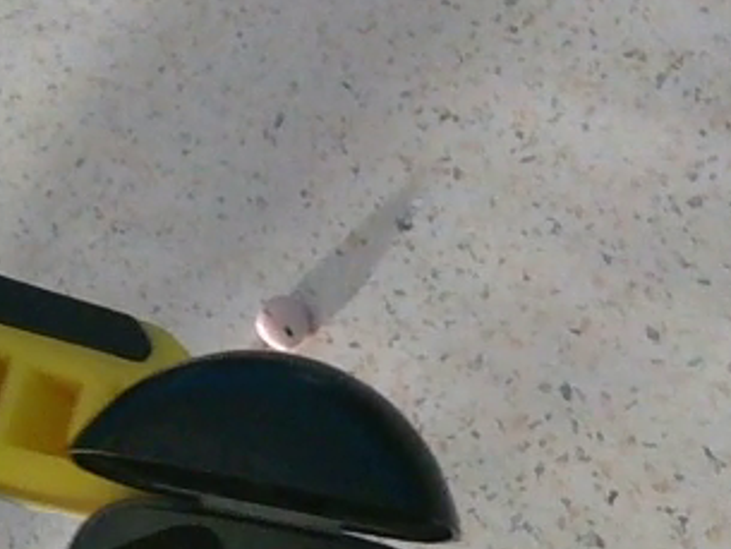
- How far is pixel <264, 535> from where the picture was taken, in centimetres? A rough figure will do. Spell it out.
- eleven centimetres
- how far is pixel <176, 387> from pixel <164, 58> in real life
(Unit: centimetres) A rough figure will do. Spell it out.
- twenty-seven centimetres
- Estimate the camera's range to pixel <111, 202>. (Unit: centimetres) A rough figure will do. Spell it out.
- thirty-five centimetres
- Seen from the camera, which is farther off, pixel <468, 516> or pixel <176, 387>?
- pixel <468, 516>
- Could you check if pixel <164, 58> is closer to the camera than 18 centimetres? (yes/no)
- no
- Camera distance of pixel <554, 370>, in centimetres? A rough figure will do. Spell it out.
- twenty-five centimetres
- depth of pixel <279, 324>
(Unit: centimetres) A rough figure will do. Spell it out.
- twenty-nine centimetres
